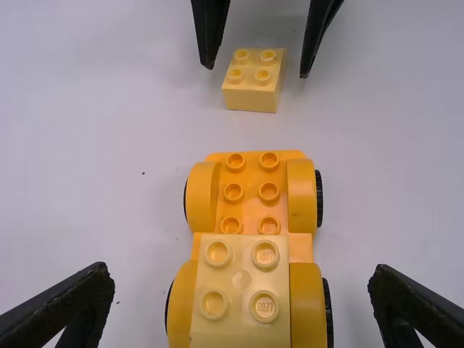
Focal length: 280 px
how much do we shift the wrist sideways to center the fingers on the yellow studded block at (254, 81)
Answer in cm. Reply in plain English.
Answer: 0.9 centimeters right.
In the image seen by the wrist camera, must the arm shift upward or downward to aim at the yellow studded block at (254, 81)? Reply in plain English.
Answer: Nudge it up.
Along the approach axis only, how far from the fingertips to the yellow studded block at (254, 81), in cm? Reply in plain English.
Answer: About 10.2 centimeters.
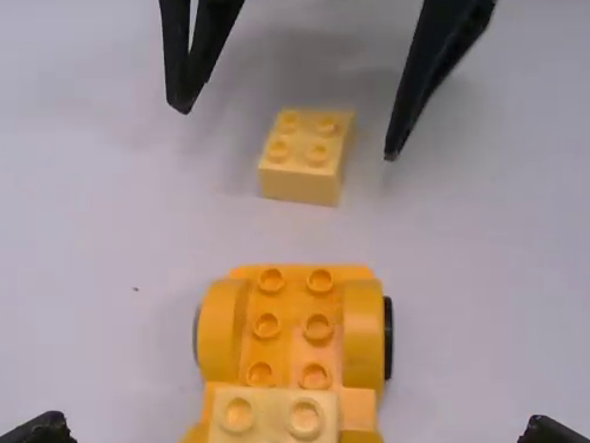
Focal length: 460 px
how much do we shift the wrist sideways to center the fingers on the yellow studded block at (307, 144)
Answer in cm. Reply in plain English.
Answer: 0.6 centimeters right.
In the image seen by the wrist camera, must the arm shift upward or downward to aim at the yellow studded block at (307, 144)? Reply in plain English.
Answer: Nudge it up.
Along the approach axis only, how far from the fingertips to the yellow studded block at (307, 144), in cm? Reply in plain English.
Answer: About 11.9 centimeters.
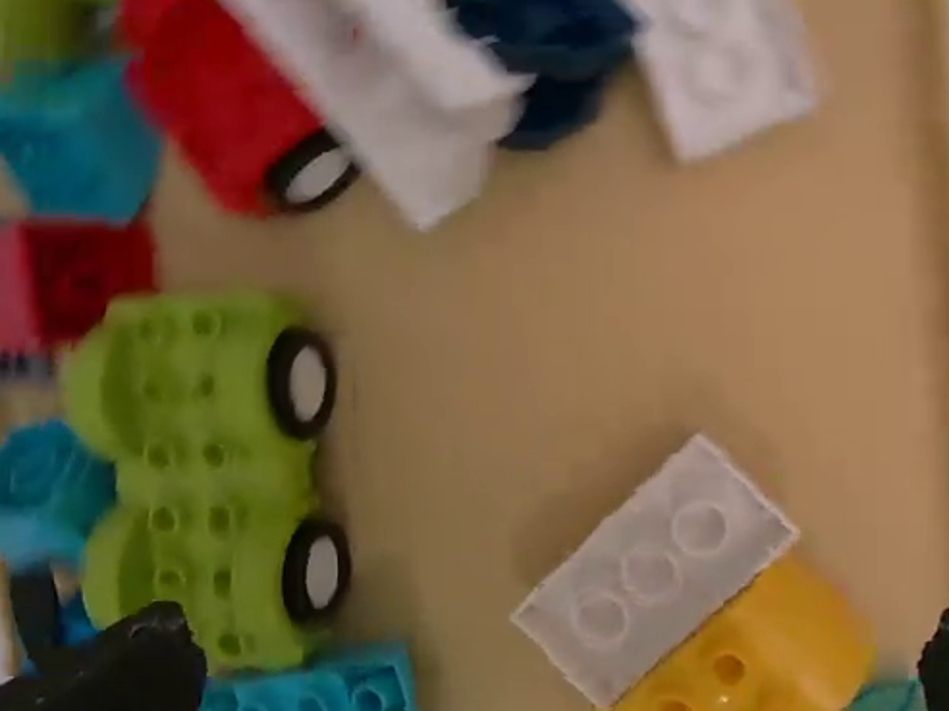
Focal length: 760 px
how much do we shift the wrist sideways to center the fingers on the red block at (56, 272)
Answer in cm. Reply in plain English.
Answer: 13.0 centimeters left.
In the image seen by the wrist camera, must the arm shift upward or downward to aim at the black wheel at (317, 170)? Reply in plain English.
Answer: Nudge it up.
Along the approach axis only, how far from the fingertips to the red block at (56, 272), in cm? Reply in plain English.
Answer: About 11.5 centimeters.
